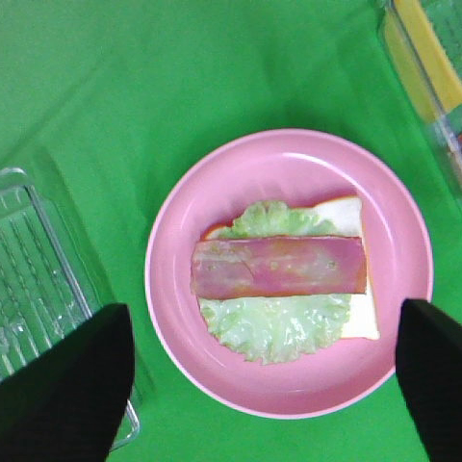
**Question:** how far till the fingertips are even with the plate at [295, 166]
Report lengths in cm.
**Answer:** Approximately 25.1 centimetres.

**Question:** how far till the fingertips are even with the thin pinkish-red bacon strip
Report lengths in cm.
**Answer:** Approximately 20.6 centimetres.

**Question:** Follow the gripper's pointing line: does it get within 5 centimetres of the plate? Yes or no?
**Answer:** yes

**Question:** hmm, the thin pinkish-red bacon strip... left of my hand or right?
**Answer:** Right for the thin pinkish-red bacon strip.

